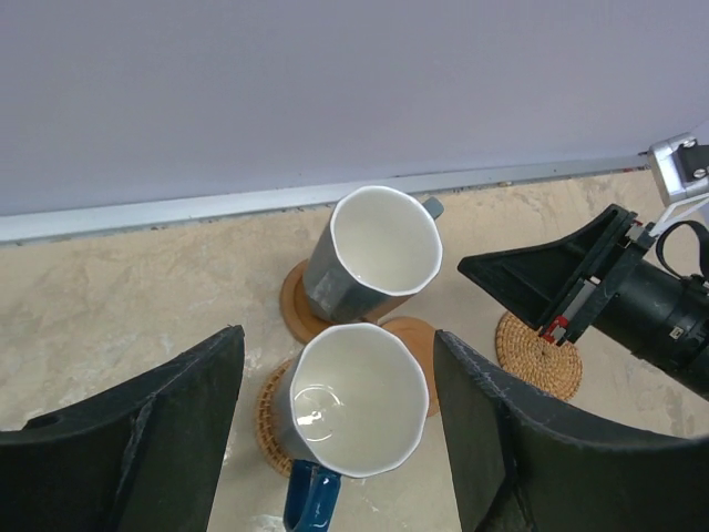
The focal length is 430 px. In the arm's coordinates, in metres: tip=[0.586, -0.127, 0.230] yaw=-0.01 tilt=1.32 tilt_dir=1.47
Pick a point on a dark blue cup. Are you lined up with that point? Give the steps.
Dark blue cup: pixel (314, 484)
Spot straight below the gripper: (281, 394)
Offset right in the picture ≈ 0.022 m
Offset up in the picture ≈ -0.044 m
Picture right, in the arm's axes = (cos(yaw), sin(yaw)) = (cos(-0.01), sin(-0.01)) = (1.000, -0.010)
Picture up, in the arm's axes = (-sin(yaw), cos(yaw)) = (0.010, 1.000)
Move = offset right · picture right + offset up · picture up = 0.022 · (1.000, -0.010) + (-0.044) · (0.010, 1.000) = (0.022, -0.044) m
Target = tip + move = (0.586, -0.127) + (0.022, -0.044) = (0.608, -0.171) m
Length of the move = √(0.022² + (-0.044)²) = 0.049 m
Lined up (within 0.02 m)? 0.049 ≥ 0.02, so no
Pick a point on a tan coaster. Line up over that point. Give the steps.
Tan coaster: pixel (550, 366)
Spot straight below the gripper: (281, 394)
Offset right in the picture ≈ 0.295 m
Offset up in the picture ≈ 0.066 m
Picture right, in the arm's axes = (cos(yaw), sin(yaw)) = (cos(-0.01), sin(-0.01)) = (1.000, -0.010)
Picture up, in the arm's axes = (-sin(yaw), cos(yaw)) = (0.010, 1.000)
Move = offset right · picture right + offset up · picture up = 0.295 · (1.000, -0.010) + 0.066 · (0.010, 1.000) = (0.296, 0.063) m
Target = tip + move = (0.586, -0.127) + (0.296, 0.063) = (0.882, -0.064) m
Length of the move = √(0.296² + 0.063²) = 0.303 m
Lined up before moving (within 0.02 m)? 0.303 ≥ 0.02, so no
